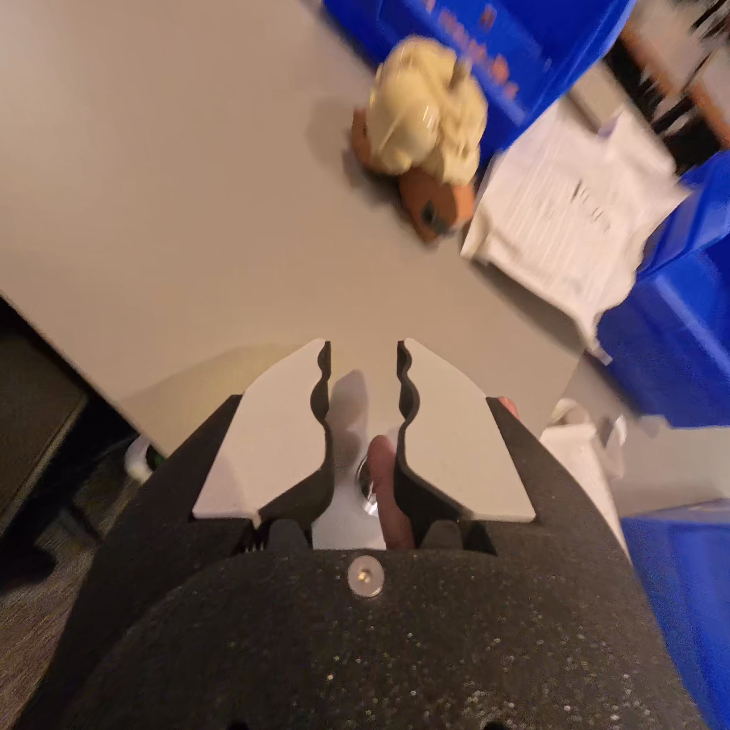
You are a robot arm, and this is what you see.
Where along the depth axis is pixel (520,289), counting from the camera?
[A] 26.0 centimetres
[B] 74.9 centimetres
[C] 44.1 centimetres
A

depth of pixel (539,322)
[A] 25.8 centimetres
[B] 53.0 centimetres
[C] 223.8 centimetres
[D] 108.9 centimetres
A

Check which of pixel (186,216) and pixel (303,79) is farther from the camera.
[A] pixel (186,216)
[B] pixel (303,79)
B

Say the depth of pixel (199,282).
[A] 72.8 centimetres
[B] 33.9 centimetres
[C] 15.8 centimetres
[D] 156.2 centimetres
C

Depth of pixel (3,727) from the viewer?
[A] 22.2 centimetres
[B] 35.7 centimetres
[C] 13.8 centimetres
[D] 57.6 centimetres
D

